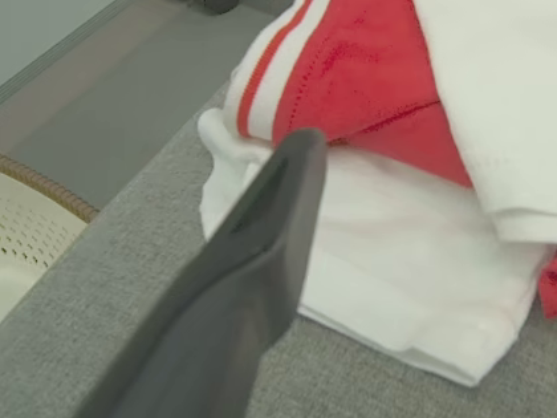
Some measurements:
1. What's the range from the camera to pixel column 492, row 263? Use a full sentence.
Pixel column 492, row 263 lies at roughly 16.5 centimeters from the camera.
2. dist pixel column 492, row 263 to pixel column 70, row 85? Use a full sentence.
The segment joining pixel column 492, row 263 and pixel column 70, row 85 has a length of 74.9 centimeters.
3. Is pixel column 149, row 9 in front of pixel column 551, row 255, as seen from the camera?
no
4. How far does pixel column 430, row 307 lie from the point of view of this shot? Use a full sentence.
From the viewpoint of this photo, pixel column 430, row 307 is 16.6 centimeters away.
